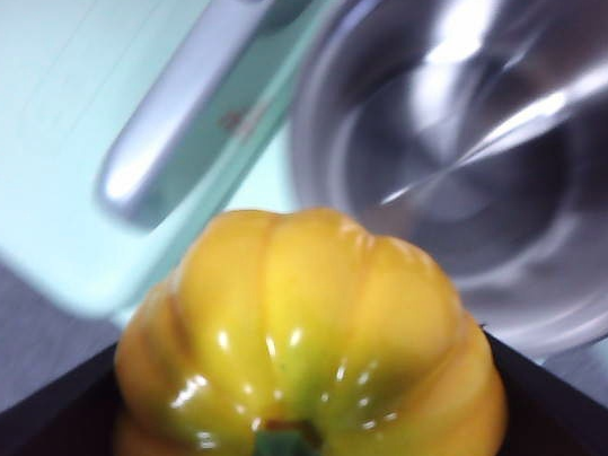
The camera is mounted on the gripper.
In this image, the depth of the spot at column 394, row 343 is roughly 81 mm.
The spot at column 253, row 44 lies at roughly 205 mm from the camera.
The spot at column 212, row 455 is at a depth of 78 mm.
Comparing the spot at column 371, row 317 and the spot at column 54, row 349, the smaller distance from the camera belongs to the spot at column 371, row 317.
